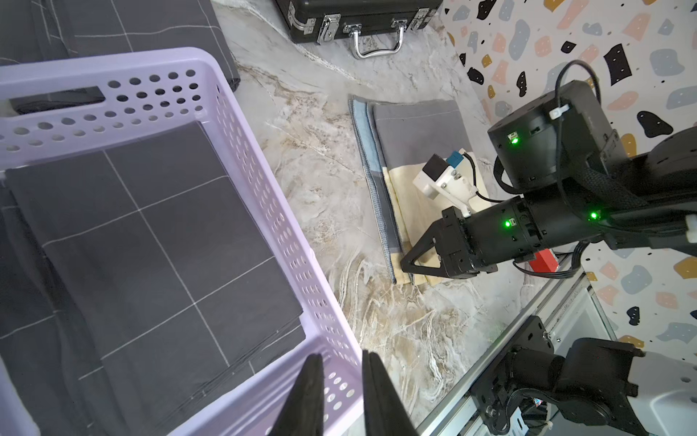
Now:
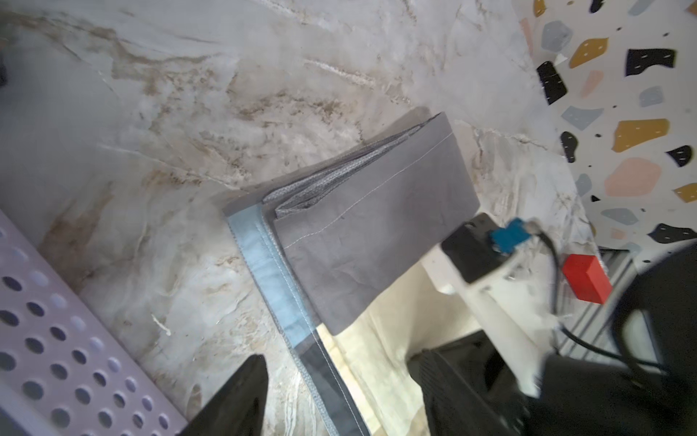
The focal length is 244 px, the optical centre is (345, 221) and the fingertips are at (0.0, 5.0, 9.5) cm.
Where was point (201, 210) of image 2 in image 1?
[305, 161]
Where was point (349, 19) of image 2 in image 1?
[382, 85]
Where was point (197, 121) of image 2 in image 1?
[307, 119]
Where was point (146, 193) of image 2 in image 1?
[281, 147]
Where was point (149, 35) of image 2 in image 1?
[290, 80]
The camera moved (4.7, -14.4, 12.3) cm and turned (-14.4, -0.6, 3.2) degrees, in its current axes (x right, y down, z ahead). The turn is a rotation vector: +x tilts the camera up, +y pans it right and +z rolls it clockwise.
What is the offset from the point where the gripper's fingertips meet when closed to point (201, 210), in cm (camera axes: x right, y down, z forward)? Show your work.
Same point in image 1: (305, 161)
Lens distortion: small
With the camera's turn undone = (305, 161) rotated by (14.4, 0.6, -3.2) degrees = (298, 93)
Parallax in y = 93 − 210 = -117 px
Pixels from centre = 93 − 221 = -128 px
Depth = (focal length × move down − pixels from centre × move ahead) ÷ parallax = (244 × (-14.4) − (-128) × 12.3) ÷ (-117) = (-3513.6 − (-1574.4)) ÷ (-117) = -1939.2 ÷ (-117) = 16.6 cm
Right of the camera = (x − centre x) × depth ÷ focal length = (201 − 345) × 16.6 ÷ 244 = -9.8 cm
Down from the camera = (y − centre y) × depth ÷ focal length = (210 − 221) × 16.6 ÷ 244 = -0.7 cm
Offset = (right, down, depth) − fingertips = (-9.8, -0.7, 16.6) − (0.0, 5.0, 9.5) = (-9.8, -5.7, 7.1) cm
Between the fingers? no
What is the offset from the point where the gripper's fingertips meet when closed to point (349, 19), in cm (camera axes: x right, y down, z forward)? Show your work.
Same point in image 1: (382, 85)
Lens distortion: small, but non-square pixels can throw off triangulation
Estimated depth ≈ 22.1 cm
Right of the camera ≈ 0.4 cm
Down from the camera ≈ -17.1 cm
Offset = (right, down, depth) − fingertips = (0.4, -17.1, 22.1) − (0.0, 5.0, 9.5) = (0.4, -22.1, 12.6) cm
Between the fingers? no
